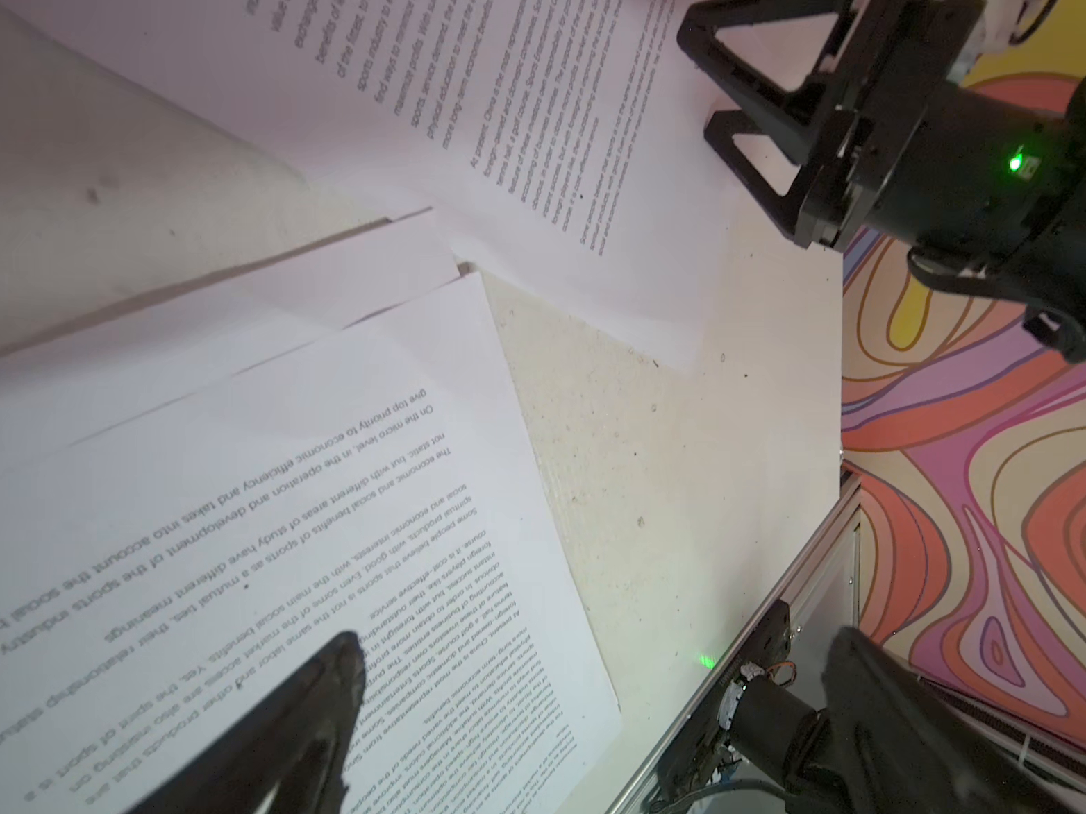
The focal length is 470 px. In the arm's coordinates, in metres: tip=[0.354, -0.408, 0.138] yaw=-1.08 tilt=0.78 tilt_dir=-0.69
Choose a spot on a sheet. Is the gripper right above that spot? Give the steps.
Sheet: pixel (371, 270)
Where the gripper would land: (372, 489)
Error right in the image ≈ 0.005 m
Error up in the image ≈ 0.077 m
Image right, in the arm's axes = (cos(yaw), sin(yaw)) = (cos(-1.08), sin(-1.08)) = (0.471, -0.882)
Image up, in the arm's axes = (-sin(yaw), cos(yaw)) = (0.882, 0.471)
Move = error right × image right + error up × image up = 0.005 × (0.471, -0.882) + 0.077 × (0.882, 0.471) = (0.070, 0.032) m
Goal = tip + move = (0.354, -0.408) + (0.070, 0.032) = (0.424, -0.376) m
Length of the move = √(0.070² + 0.032²) = 0.077 m
Lined up (within 0.02 m)? 0.077 ≥ 0.02, so no
